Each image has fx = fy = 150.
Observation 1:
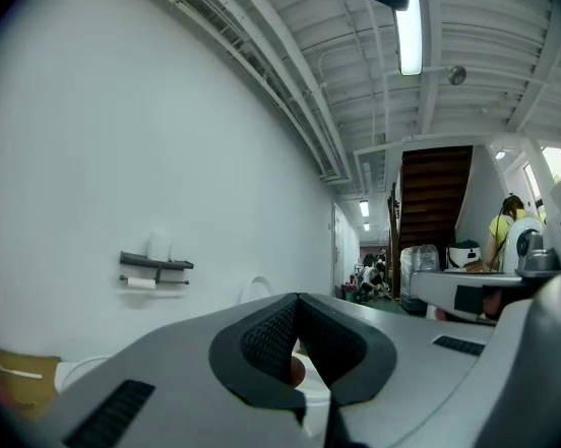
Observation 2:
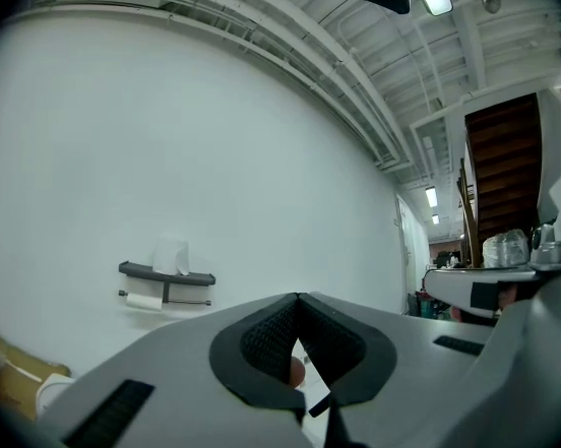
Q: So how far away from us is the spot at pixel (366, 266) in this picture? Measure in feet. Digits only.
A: 4.2
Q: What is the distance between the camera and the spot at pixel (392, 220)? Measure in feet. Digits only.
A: 6.7
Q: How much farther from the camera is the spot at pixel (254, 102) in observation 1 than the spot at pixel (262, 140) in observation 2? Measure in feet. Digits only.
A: 1.3
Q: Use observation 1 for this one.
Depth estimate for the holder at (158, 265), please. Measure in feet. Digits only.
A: 1.7
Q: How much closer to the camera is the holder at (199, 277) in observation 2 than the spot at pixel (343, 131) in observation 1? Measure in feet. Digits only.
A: 4.9
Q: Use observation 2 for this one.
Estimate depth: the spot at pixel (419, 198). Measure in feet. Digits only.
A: 10.4
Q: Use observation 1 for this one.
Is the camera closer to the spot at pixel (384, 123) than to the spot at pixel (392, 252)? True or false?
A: True
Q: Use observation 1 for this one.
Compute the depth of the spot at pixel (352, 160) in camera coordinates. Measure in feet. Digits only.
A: 8.4
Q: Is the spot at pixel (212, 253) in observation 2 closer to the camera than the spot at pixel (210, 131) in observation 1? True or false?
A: True
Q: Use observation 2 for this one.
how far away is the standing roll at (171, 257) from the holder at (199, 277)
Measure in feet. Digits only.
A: 0.4
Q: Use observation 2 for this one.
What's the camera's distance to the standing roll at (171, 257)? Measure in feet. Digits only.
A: 1.4
